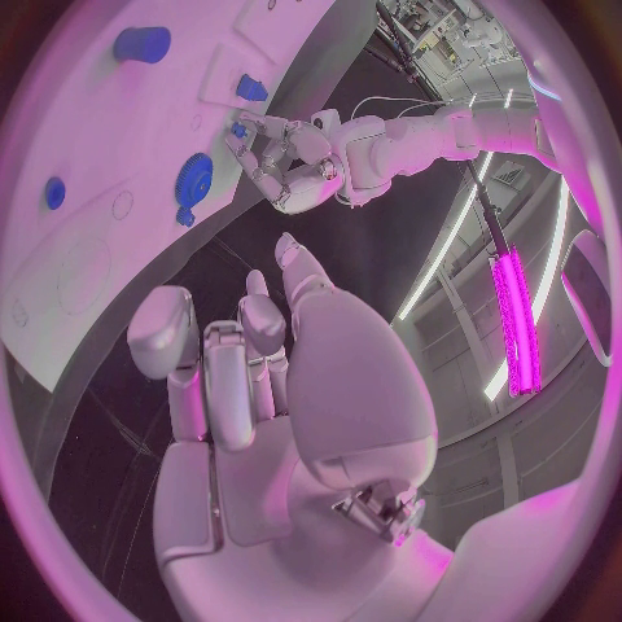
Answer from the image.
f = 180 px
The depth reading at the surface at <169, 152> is 12 centimeters.
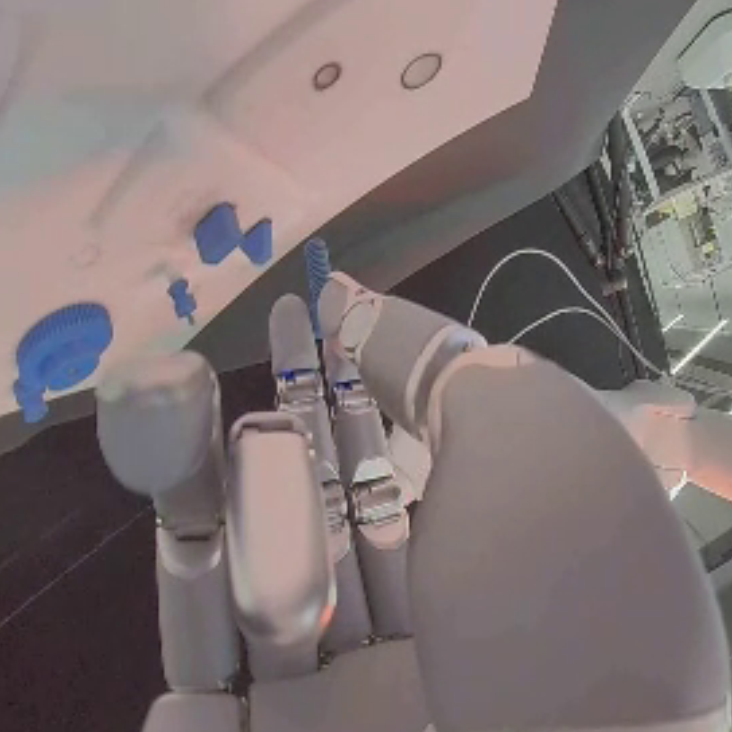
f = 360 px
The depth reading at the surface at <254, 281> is 32 centimeters.
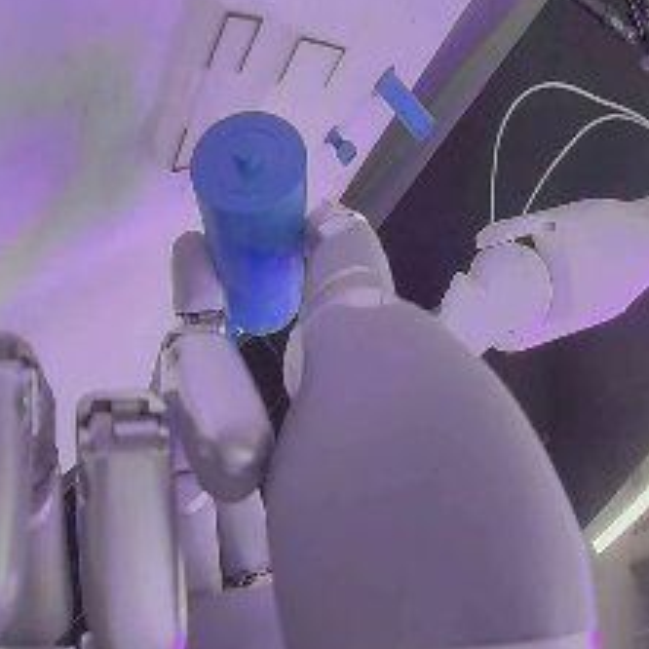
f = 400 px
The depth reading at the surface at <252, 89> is 14 centimeters.
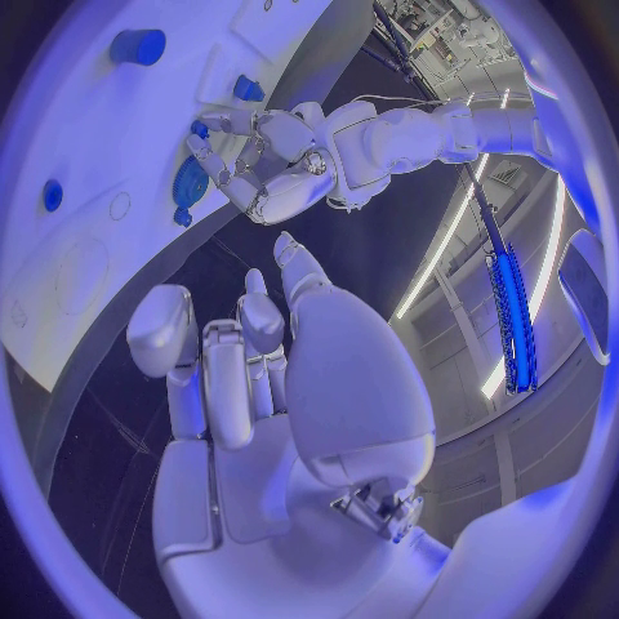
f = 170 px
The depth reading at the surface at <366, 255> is 94 centimeters.
